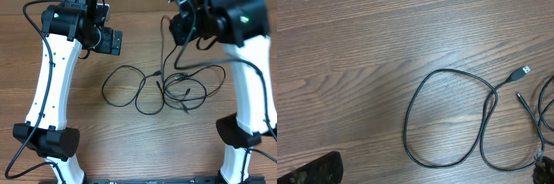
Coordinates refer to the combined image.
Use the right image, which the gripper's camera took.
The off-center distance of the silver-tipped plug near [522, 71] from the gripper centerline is 15.0 centimetres to the right.
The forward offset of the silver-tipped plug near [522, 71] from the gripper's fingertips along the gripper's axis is 27.4 centimetres.
